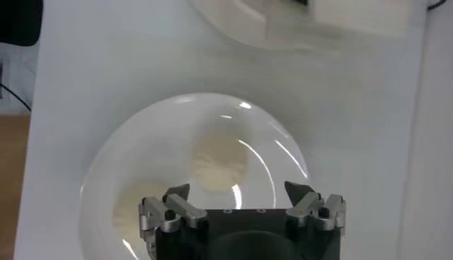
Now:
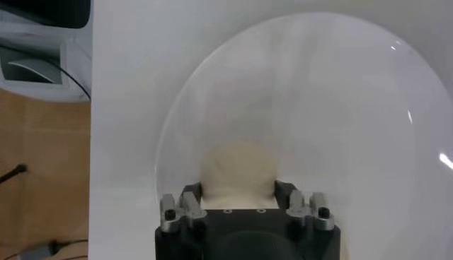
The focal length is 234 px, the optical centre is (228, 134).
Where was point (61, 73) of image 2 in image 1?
[2, 89]
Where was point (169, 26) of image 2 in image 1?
[100, 92]
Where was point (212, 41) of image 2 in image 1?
[134, 105]
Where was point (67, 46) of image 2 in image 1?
[11, 62]
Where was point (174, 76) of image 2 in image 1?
[101, 130]
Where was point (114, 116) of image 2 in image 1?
[46, 159]
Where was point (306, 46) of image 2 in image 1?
[203, 116]
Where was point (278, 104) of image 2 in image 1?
[182, 156]
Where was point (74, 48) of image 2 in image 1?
[19, 65]
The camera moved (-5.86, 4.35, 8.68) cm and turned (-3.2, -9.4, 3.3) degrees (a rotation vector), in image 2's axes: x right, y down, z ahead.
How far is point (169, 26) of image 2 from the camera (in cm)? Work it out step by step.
Same point in image 1: (100, 92)
Lens distortion: small
Corrected for the turn = (100, 92) rotated by (3.2, 9.4, -3.3) degrees = (143, 88)
Parallax in y = 88 - 26 = 62 px
Pixels from centre = 88 - 134 = -46 px
Depth = (focal length × move down - pixels from centre × move ahead) / parallax = (234 × 4.35 - (-46) × 8.68) / 62 = (1017.9 - (-399.28)) / 62 = 1417.18 / 62 = 22.9 cm
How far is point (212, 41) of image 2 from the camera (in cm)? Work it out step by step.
Same point in image 1: (134, 105)
Lens distortion: small
Corrected for the turn = (134, 105) rotated by (3.2, 9.4, -3.3) degrees = (174, 98)
Parallax in y = 98 - 41 = 57 px
Pixels from centre = 98 - 134 = -36 px
Depth = (focal length × move down - pixels from centre × move ahead) / parallax = (234 × 4.35 - (-36) × 8.68) / 57 = (1017.9 - (-312.48)) / 57 = 1330.38 / 57 = 23.3 cm
